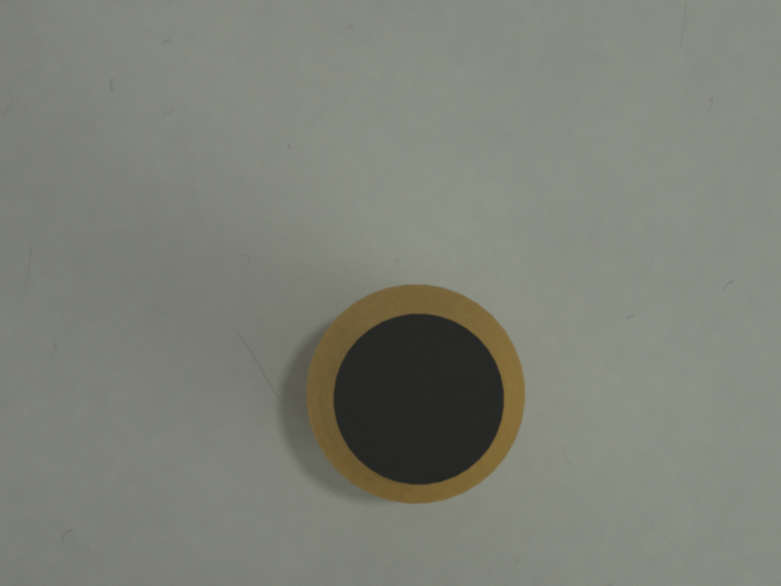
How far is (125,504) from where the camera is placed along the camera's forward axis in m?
0.352

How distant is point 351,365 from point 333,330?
34 mm

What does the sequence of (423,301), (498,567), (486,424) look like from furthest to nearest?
(498,567) → (423,301) → (486,424)

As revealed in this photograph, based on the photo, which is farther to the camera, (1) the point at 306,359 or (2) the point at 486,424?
(1) the point at 306,359

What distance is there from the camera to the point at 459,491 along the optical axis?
269 mm

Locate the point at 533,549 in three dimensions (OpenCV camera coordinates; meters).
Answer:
(0.037, 0.067, 0.351)

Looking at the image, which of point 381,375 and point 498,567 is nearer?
point 381,375

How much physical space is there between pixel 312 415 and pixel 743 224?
14.5cm

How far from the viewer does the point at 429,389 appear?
0.775ft

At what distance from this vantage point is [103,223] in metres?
0.356

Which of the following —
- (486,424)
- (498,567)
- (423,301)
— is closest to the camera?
(486,424)

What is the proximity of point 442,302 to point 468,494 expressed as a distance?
0.334ft

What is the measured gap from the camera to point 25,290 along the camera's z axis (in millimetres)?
355

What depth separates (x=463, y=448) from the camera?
9.28 inches

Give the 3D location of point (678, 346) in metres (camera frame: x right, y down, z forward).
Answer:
(0.076, 0.014, 0.354)

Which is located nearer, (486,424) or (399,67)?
(486,424)

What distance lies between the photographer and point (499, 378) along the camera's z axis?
23.6 centimetres

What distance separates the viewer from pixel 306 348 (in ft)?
1.161

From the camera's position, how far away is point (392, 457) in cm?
23.6

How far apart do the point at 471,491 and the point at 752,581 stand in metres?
0.077

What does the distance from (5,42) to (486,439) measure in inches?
7.64

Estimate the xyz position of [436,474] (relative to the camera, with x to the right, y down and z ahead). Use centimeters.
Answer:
(0.8, 3.2, 23.6)

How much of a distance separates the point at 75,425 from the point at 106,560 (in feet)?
0.119
